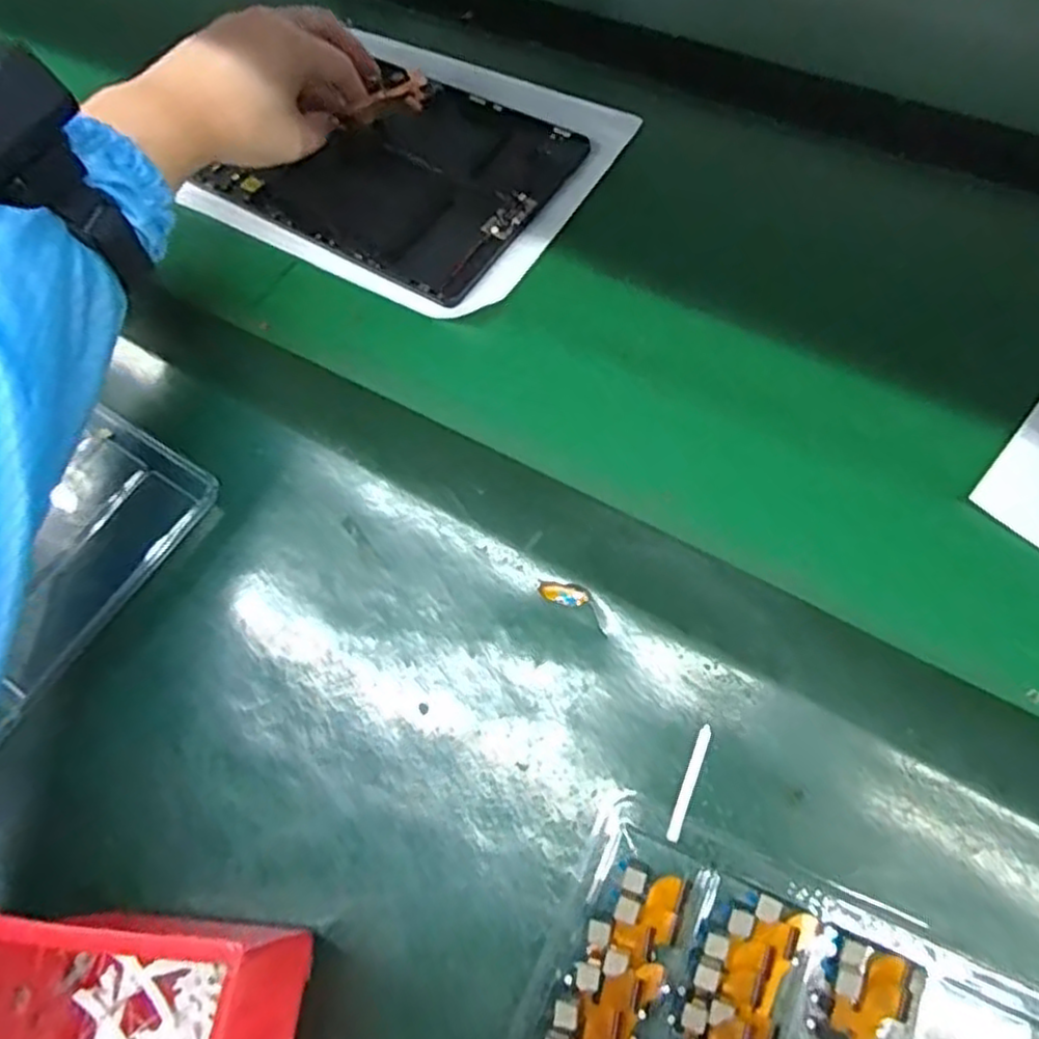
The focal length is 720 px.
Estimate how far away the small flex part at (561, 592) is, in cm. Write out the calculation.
Endpoints: (537, 589), (591, 600)
Actual span ≈ 2.6 cm
Apparent span = √((591 - 537)² + (600 - 589)²) = 55 px
Distance from the camera = focal length × actual span / apparent span = 720 × 2.6 / 55 = 34.0 cm
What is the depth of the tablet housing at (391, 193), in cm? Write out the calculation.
Endpoints: (195, 183), (586, 140)
Actual span ≈ 25.4 cm
Apparent span = √((586 - 195)² + (183 - 140)²) = 393 px
Distance from the camera = focal length × actual span / apparent span = 720 × 25.4 / 393 = 46.5 cm
